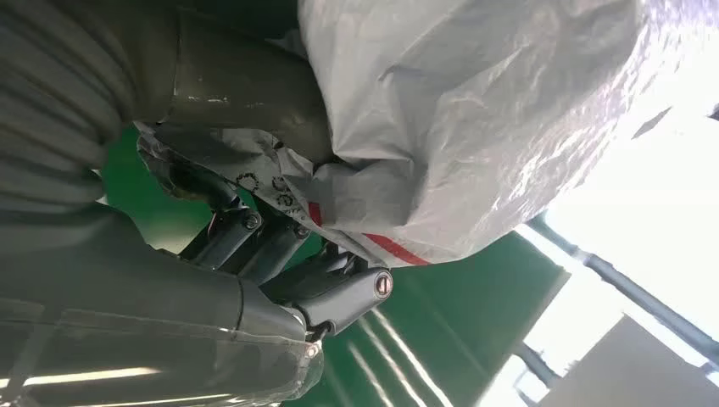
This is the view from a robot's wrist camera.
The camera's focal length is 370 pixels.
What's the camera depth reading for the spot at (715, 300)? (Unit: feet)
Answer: 4.7ft
